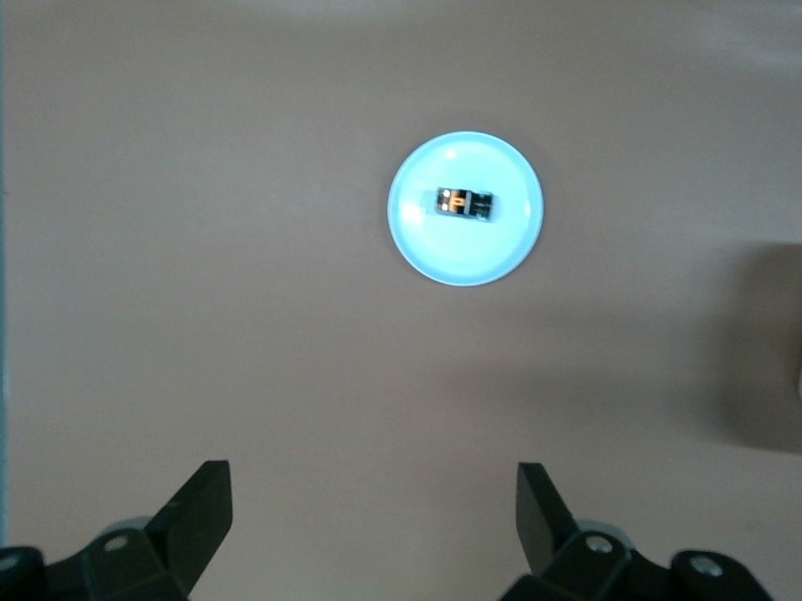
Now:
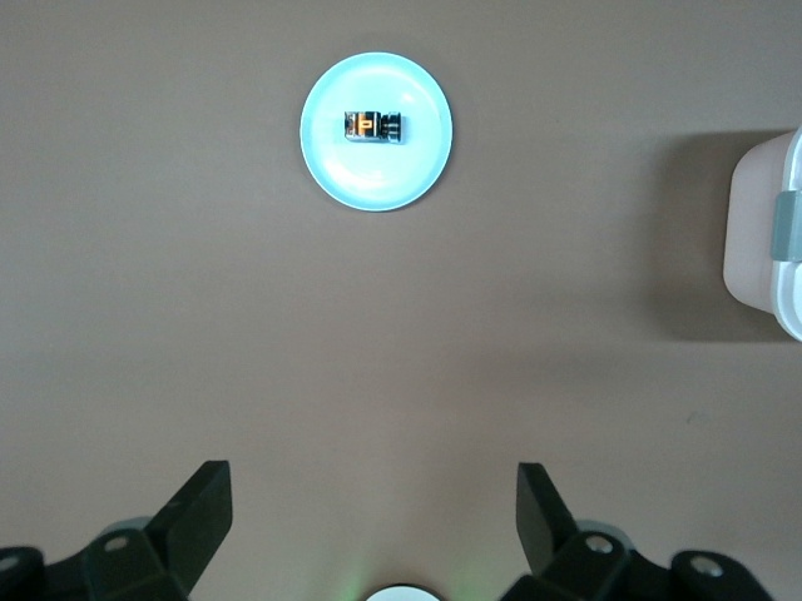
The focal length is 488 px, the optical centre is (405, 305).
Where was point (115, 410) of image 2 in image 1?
[166, 449]
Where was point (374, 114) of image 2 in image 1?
[466, 193]
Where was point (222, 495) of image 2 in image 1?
on the gripper
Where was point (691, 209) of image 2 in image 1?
[771, 317]
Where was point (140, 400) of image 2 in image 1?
[192, 442]
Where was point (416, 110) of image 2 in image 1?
[508, 192]
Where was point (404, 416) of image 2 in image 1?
[457, 489]
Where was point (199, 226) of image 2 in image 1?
[276, 278]
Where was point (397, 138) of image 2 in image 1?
[486, 217]
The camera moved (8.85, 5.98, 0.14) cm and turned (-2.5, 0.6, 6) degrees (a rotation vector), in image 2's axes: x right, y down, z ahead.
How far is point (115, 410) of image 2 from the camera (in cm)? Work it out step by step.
Same point in image 1: (166, 449)
Lens distortion: small
With the camera's turn undone = (166, 449) rotated by (2.5, -0.6, -6) degrees = (178, 451)
Disparity in x = 178 − 115 = 63 px
Pixels from centre = 178 − 405 = -227 px
Depth = (focal length × move right − pixels from centre × move ahead) / disparity = (488 × 8.85 − (-227) × 0.14) / 63 = (4318.8 − (-31.78)) / 63 = 4350.58 / 63 = 69.1 cm
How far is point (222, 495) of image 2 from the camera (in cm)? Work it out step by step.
Same point in image 1: it moves with the camera, so can't triangulate
Depth ≈ 14.5 cm
